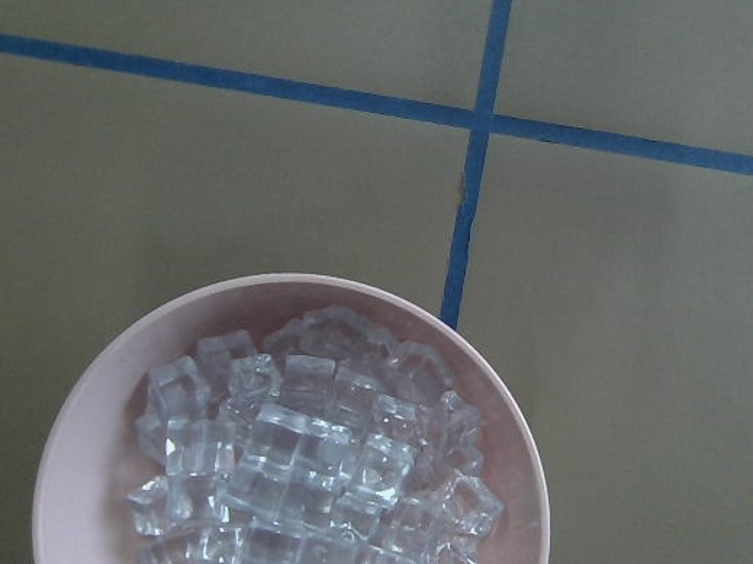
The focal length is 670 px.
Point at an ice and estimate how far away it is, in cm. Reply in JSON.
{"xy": [147, 500], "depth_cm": 30.5}
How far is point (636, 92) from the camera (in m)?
0.356
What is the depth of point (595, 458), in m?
0.358
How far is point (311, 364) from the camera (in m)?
0.308
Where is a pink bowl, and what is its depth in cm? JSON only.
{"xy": [92, 464], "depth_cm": 28.6}
